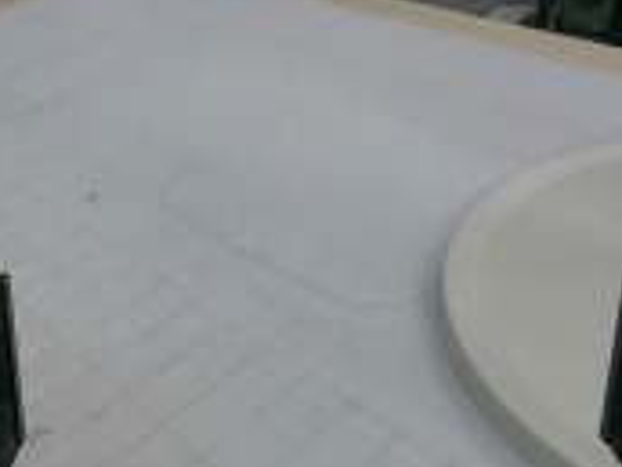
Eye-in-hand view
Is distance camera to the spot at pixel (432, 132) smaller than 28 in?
Yes.
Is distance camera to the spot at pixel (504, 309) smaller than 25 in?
Yes.
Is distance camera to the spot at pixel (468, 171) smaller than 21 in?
Yes.
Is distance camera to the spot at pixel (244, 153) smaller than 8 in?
No.
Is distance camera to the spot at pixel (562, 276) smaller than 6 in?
No.
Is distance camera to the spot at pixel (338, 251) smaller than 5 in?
No.
